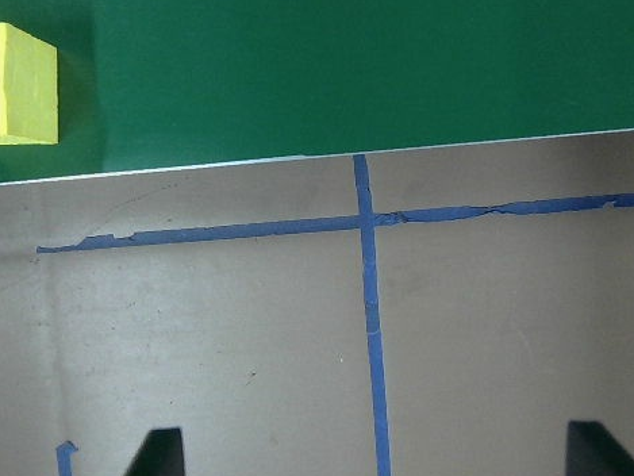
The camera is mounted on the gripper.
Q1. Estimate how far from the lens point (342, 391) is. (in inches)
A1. 19.4 inches

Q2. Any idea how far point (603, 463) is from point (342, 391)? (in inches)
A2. 14.8 inches

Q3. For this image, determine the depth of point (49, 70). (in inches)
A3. 15.4 inches

